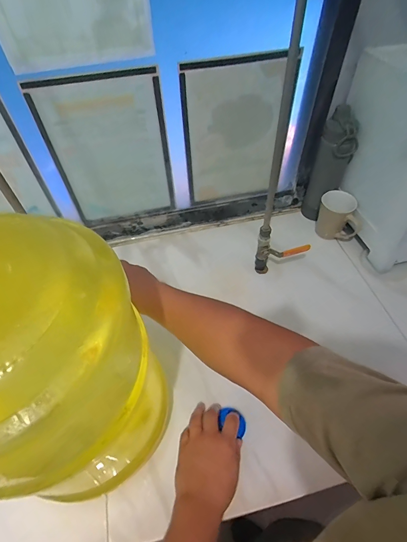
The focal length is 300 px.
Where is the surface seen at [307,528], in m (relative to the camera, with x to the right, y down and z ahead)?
(0.199, 0.495, 0.585)

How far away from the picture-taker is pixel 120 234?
78.9cm

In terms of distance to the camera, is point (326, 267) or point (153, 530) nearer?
point (153, 530)

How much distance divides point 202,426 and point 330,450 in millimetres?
246

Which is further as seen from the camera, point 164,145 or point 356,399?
point 164,145

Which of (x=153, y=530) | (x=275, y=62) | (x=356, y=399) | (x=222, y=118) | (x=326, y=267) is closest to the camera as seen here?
(x=356, y=399)

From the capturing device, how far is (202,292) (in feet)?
2.265

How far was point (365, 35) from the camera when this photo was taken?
68.9 cm

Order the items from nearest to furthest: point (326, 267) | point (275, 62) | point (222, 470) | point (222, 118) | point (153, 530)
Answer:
point (222, 470) < point (153, 530) < point (275, 62) < point (222, 118) < point (326, 267)

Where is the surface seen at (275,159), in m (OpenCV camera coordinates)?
(0.118, -0.183, 0.500)

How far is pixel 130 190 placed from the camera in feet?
2.290

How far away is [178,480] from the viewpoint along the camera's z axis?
414 mm

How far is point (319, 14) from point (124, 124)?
0.413 m

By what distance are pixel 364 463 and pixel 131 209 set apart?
2.148 ft

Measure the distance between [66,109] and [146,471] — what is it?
0.639 metres

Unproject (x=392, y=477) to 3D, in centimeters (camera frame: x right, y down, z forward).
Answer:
(14.0, 15.4, 22.6)

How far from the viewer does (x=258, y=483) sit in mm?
471

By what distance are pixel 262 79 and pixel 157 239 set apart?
42.7 centimetres

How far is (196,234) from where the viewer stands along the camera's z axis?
0.797 m

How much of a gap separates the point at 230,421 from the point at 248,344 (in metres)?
0.195

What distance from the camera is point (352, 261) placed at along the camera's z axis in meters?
0.727

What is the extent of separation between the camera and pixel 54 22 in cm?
45.9

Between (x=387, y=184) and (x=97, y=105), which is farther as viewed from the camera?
(x=387, y=184)
